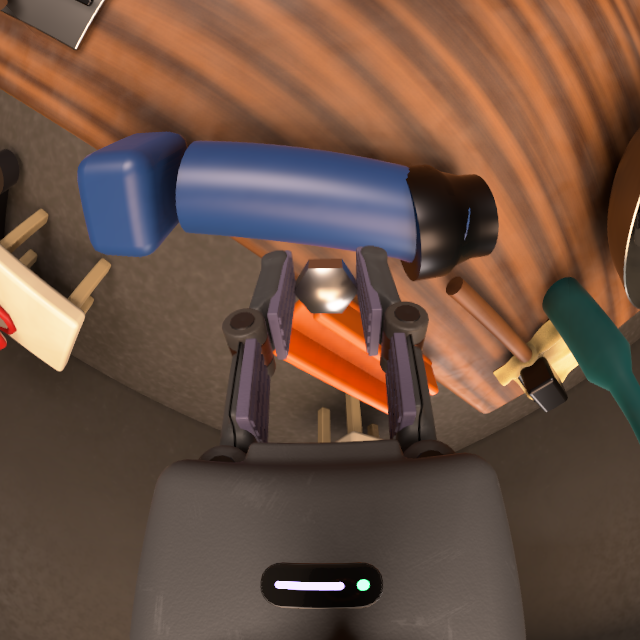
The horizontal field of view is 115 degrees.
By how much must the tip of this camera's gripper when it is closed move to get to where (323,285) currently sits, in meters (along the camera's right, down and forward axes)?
(-0.001, -0.002, 0.002)

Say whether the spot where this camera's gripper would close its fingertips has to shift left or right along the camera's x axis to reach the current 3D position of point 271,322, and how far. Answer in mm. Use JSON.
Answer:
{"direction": "left", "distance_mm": 19}

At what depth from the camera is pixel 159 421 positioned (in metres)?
1.850

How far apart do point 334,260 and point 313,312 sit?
0.027 m

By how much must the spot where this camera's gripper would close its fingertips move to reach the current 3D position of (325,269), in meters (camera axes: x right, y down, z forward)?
(0.000, -0.009, 0.001)

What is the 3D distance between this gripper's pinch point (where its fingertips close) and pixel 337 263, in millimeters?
14

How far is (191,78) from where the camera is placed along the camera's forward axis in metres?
0.204

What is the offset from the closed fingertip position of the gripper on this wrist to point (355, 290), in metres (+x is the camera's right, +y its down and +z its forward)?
(0.014, 0.000, 0.008)

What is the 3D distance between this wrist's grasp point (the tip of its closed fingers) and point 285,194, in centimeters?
10.7

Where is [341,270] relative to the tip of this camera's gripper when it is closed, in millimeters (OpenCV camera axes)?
(7, -8, 1)

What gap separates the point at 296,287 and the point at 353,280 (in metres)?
0.026

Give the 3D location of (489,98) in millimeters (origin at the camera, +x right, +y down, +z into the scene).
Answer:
(154, -202, 211)

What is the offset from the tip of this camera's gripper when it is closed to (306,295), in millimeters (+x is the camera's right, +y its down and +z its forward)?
(-8, 2, 6)

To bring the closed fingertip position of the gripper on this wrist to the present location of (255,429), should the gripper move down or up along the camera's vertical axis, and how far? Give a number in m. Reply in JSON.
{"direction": "down", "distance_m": 0.043}

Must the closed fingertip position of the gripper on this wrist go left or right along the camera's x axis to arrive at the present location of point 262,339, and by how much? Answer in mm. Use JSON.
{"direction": "left", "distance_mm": 22}

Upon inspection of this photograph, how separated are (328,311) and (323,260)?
0.079 ft

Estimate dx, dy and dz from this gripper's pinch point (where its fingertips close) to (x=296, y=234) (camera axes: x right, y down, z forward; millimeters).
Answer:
(-20, -51, 96)

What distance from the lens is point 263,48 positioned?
191mm

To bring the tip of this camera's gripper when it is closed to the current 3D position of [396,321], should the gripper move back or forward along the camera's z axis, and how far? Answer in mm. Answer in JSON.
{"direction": "back", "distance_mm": 36}

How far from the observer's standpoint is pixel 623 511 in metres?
1.099
